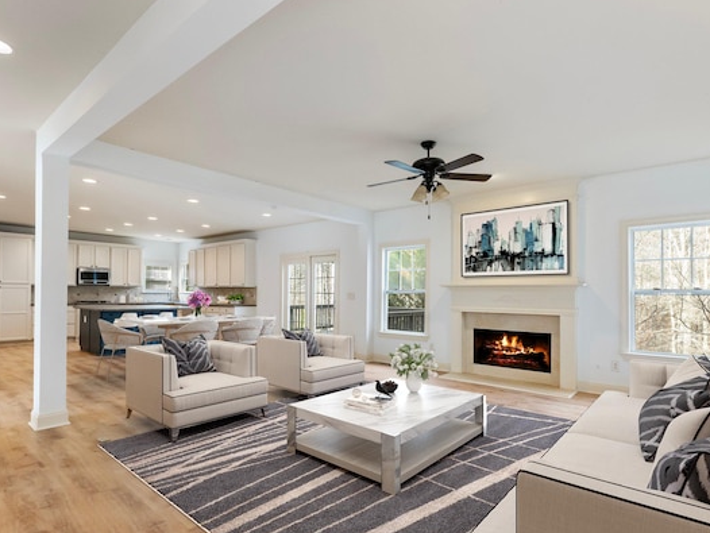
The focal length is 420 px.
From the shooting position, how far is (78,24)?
2.24 metres

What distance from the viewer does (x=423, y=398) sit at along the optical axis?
132 inches

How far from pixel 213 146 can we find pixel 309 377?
2.58 metres

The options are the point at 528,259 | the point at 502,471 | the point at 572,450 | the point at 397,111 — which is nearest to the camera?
the point at 572,450

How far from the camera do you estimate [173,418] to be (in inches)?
126

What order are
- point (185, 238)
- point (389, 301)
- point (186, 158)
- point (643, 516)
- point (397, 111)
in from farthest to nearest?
1. point (185, 238)
2. point (389, 301)
3. point (186, 158)
4. point (397, 111)
5. point (643, 516)

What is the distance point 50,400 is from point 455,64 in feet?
13.6

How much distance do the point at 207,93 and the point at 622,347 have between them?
5.18 metres

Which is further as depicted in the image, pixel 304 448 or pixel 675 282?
pixel 675 282

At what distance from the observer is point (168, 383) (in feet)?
10.9

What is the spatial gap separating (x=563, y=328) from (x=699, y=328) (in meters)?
1.30

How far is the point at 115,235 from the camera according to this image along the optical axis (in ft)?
34.2

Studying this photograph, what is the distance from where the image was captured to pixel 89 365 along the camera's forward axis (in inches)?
253

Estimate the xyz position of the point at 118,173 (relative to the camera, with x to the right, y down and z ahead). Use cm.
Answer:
(-236, -92, 412)

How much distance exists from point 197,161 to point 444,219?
375cm

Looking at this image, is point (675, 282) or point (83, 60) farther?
point (675, 282)

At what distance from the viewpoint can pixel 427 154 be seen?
4265 mm

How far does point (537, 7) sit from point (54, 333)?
419 cm

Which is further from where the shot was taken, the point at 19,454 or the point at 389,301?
the point at 389,301

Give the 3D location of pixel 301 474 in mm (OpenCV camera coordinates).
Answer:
(-356, 1380, 2712)

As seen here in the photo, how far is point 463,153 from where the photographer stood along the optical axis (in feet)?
14.4

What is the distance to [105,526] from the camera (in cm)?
204

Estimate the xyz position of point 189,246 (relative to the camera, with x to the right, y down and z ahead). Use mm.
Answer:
(-4674, -557, 11680)
